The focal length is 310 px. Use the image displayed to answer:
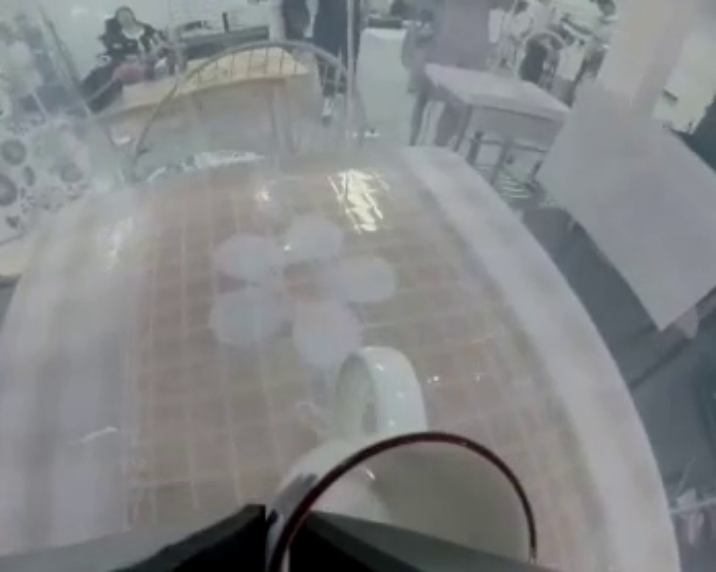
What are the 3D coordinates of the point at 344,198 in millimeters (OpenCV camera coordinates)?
(-14, -105, 383)

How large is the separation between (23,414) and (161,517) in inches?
6.50

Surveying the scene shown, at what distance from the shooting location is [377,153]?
0.466 metres

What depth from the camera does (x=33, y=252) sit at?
26.4 centimetres

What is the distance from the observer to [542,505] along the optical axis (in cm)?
19.4

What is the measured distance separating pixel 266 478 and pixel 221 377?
0.283ft

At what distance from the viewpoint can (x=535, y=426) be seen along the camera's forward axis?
23.5cm

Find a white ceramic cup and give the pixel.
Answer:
(433, 501)

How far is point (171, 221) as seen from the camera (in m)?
0.323

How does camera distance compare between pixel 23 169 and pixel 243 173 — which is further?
pixel 23 169

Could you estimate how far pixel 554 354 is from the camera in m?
0.286

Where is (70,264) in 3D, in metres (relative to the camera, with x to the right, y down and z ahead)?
(-0.316, -0.043, 0.262)

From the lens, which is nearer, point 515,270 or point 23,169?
point 515,270

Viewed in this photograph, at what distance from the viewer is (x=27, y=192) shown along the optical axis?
55.1 cm

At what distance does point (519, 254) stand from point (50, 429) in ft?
1.662

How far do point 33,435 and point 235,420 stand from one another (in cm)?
18.1

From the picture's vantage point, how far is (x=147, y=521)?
0.439 ft

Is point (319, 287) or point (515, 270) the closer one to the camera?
point (319, 287)
